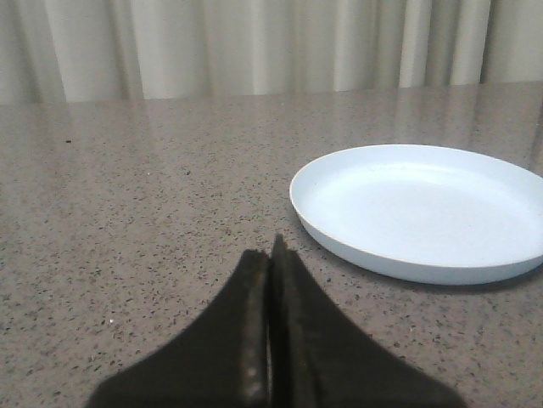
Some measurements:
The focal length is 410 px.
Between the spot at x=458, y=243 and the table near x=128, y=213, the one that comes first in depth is the spot at x=458, y=243.
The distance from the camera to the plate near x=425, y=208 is 31.3cm.
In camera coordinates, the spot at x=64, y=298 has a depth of 23.6cm.
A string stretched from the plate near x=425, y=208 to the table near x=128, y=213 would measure 22.7cm.
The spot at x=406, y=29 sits 65.7cm from the camera.
